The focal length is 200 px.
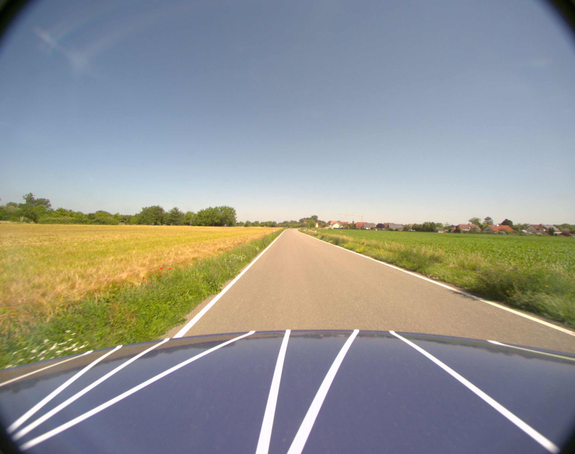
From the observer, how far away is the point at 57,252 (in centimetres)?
1061

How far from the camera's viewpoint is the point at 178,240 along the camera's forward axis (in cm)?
2056

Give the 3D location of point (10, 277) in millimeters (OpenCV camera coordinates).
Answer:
(-8207, 1422, 5951)

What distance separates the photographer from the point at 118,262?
7878 mm

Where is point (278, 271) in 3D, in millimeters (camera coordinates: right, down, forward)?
(-410, 1608, 7745)

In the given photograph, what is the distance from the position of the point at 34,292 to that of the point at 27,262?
5902 millimetres

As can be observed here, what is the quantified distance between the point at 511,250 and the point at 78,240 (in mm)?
41459

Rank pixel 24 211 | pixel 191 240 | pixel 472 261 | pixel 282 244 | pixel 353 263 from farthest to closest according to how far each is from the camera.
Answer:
pixel 24 211, pixel 191 240, pixel 282 244, pixel 472 261, pixel 353 263

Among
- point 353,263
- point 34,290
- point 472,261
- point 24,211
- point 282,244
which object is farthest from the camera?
point 24,211

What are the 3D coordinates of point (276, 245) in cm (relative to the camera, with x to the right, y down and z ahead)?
(-110, 148, 1802)

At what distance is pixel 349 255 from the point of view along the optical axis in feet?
37.1

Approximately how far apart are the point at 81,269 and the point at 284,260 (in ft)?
24.7

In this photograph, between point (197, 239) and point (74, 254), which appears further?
point (197, 239)

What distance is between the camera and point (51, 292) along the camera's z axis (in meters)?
4.59

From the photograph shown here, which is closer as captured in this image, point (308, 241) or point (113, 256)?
point (113, 256)

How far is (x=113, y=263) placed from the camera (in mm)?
7797

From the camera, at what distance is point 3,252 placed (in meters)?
10.2

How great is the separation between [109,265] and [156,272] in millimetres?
3547

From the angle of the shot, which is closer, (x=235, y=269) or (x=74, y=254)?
(x=235, y=269)

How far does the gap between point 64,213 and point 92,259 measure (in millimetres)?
100128

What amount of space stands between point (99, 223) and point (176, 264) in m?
92.1

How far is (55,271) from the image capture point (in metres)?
6.61

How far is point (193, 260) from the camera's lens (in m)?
7.93
